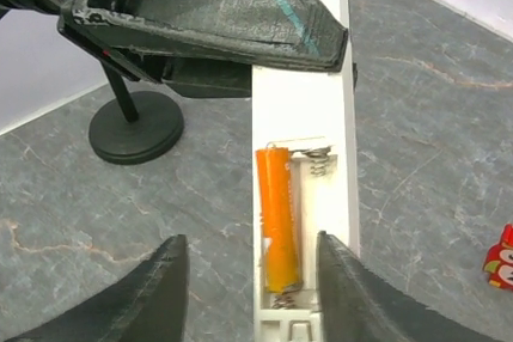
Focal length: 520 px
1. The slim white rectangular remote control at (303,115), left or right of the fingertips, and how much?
0.6 in to the right
